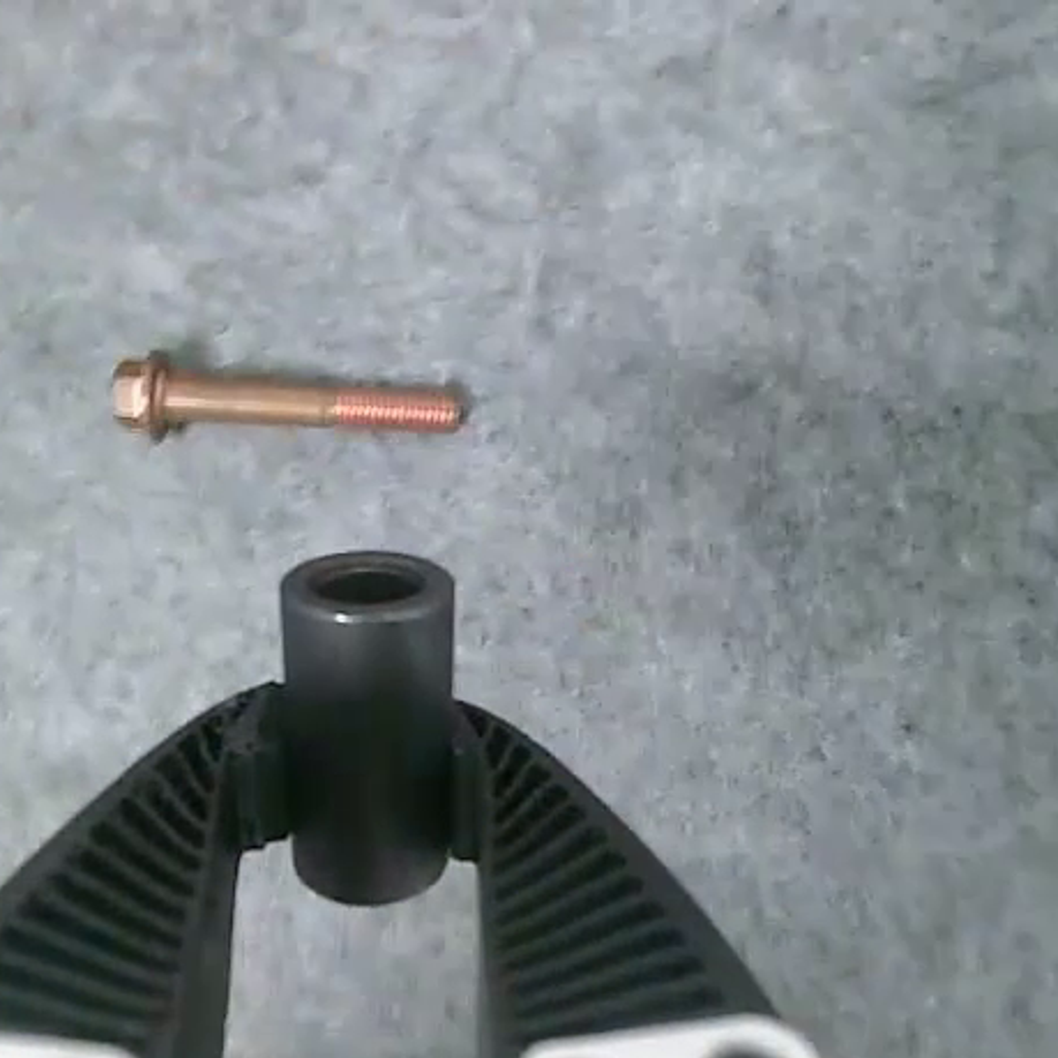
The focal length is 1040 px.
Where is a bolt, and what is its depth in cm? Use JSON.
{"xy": [160, 397], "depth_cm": 22.5}
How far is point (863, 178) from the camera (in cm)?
22.8
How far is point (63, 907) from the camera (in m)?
0.09
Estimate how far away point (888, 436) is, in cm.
22.8
